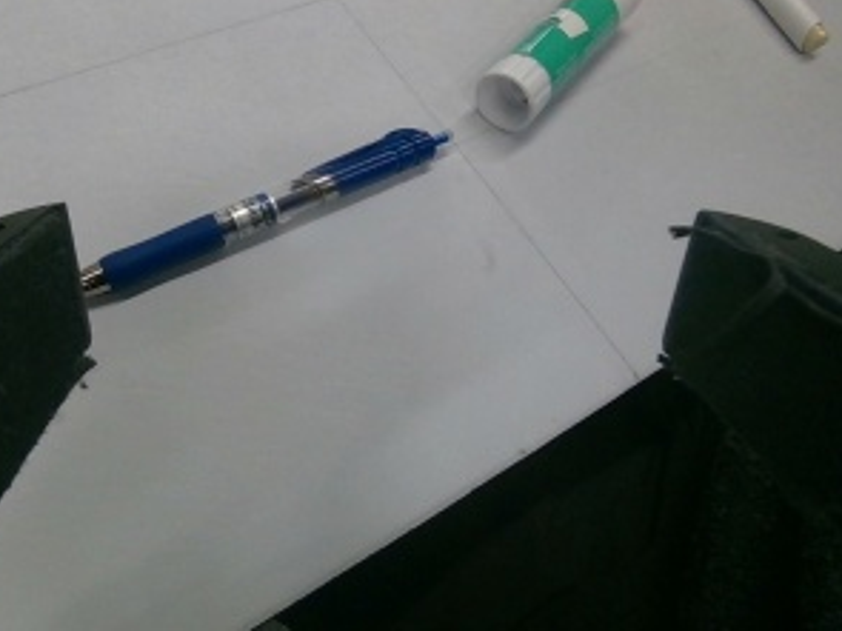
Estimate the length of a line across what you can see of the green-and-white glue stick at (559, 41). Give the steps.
True span ≈ 2.2 cm
Edge pixels: (542, 24), (582, 64)
Apparent span = √((582 - 542)² + (64 - 24)²) = 57 px
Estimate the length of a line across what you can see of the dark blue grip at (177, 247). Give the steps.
True span ≈ 3.8 cm
Edge pixels: (107, 276), (221, 230)
Apparent span = √((221 - 107)² + (276 - 230)²) = 123 px
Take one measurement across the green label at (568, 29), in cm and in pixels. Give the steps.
True span ≈ 2.2 cm
Edge pixels: (554, 14), (592, 53)
Apparent span = √((592 - 554)² + (53 - 14)²) = 54 px
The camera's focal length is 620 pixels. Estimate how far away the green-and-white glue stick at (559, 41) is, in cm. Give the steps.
Distance from the camera = focal length · true span / apparent span = 620 · 2.2 / 57 = 23.9 cm
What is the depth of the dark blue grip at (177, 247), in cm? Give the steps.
Distance from the camera = focal length · true span / apparent span = 620 · 3.8 / 123 = 19.2 cm
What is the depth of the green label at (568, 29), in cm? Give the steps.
Distance from the camera = focal length · true span / apparent span = 620 · 2.2 / 54 = 25.3 cm
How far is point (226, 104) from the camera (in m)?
0.236
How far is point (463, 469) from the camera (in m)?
0.183
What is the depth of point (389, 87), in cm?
24.9
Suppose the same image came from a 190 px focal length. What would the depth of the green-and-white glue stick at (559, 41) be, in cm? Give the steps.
Distance from the camera = focal length · true span / apparent span = 190 · 2.2 / 57 = 7.3 cm
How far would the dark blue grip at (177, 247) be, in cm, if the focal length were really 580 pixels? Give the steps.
Distance from the camera = focal length · true span / apparent span = 580 · 3.8 / 123 = 17.9 cm
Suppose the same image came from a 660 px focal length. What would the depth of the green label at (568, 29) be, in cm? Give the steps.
Distance from the camera = focal length · true span / apparent span = 660 · 2.2 / 54 = 26.9 cm
